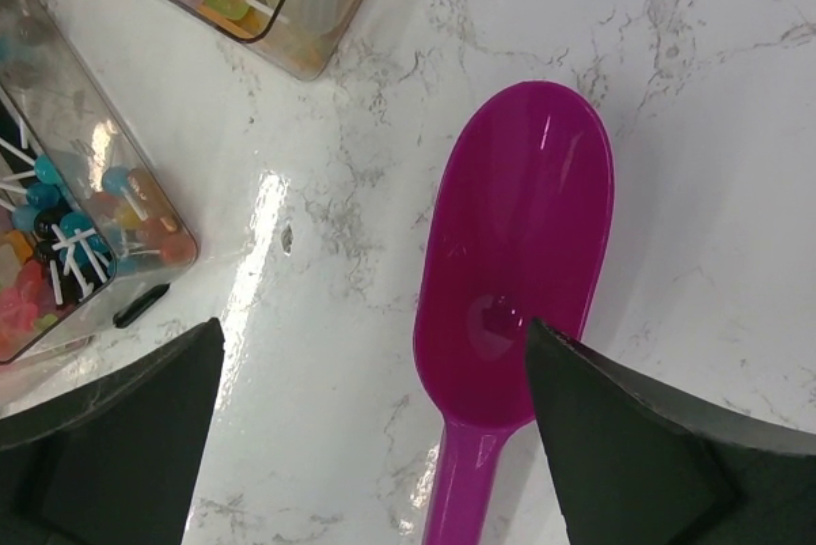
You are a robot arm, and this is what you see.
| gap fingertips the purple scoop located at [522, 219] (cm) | 7.2 |
